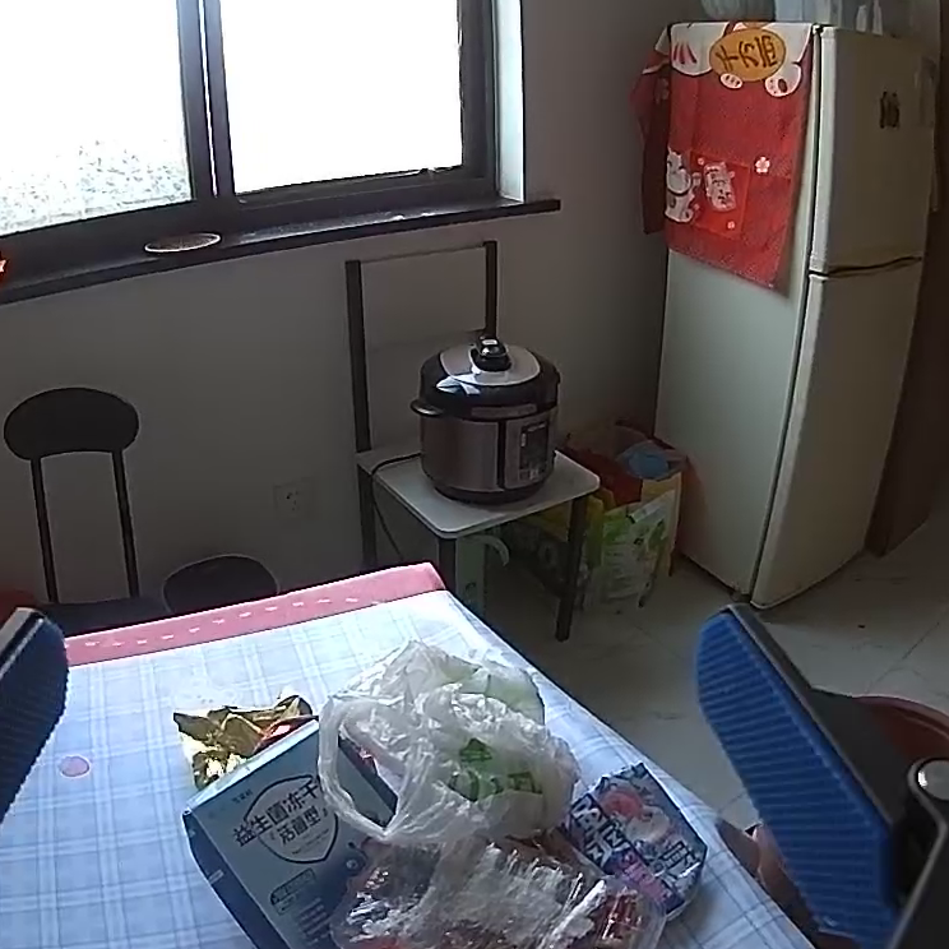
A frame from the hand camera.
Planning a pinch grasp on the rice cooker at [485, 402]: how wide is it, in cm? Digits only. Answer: 25.5
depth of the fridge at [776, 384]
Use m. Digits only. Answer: 1.584
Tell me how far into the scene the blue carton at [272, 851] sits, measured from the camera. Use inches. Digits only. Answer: 17.7
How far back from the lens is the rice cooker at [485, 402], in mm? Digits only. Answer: 1418
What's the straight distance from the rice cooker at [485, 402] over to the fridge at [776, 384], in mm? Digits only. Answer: 702
